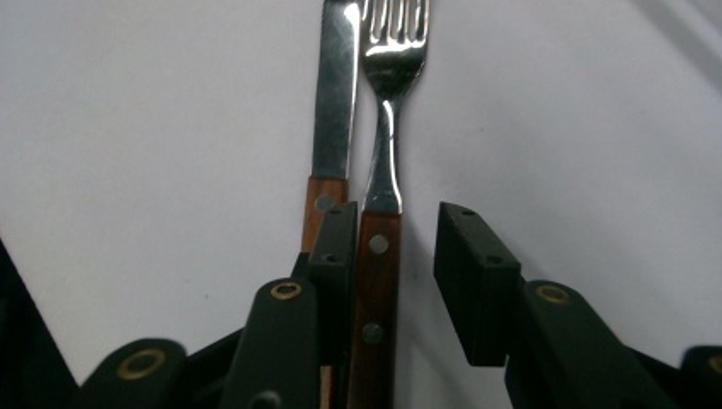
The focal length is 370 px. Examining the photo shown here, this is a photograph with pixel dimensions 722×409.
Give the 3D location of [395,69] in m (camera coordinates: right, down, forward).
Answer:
(0.012, -0.047, 0.129)

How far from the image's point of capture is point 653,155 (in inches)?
4.61

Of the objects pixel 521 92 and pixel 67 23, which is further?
pixel 67 23

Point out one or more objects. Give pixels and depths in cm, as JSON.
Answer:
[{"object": "knife", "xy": [332, 120], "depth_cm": 12.7}, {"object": "fork", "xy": [383, 171], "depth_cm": 12.4}]

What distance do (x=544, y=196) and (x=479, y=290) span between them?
0.210 feet

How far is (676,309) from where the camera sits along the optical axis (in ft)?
0.358

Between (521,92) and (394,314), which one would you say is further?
(521,92)

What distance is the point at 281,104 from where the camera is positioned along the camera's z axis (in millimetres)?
133

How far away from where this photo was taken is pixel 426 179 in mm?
125

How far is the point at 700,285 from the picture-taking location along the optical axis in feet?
0.359

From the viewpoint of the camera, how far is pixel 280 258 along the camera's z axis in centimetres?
12.3

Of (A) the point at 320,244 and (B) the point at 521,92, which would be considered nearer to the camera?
(A) the point at 320,244

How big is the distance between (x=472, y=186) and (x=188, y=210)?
9.8 centimetres

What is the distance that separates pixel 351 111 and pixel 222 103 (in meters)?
0.048

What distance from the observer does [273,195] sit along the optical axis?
0.127 meters

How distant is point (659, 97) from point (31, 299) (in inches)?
8.86

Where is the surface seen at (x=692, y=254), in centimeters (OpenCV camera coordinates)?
(10.0, 1.5, 11.1)

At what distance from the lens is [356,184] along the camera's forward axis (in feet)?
0.414
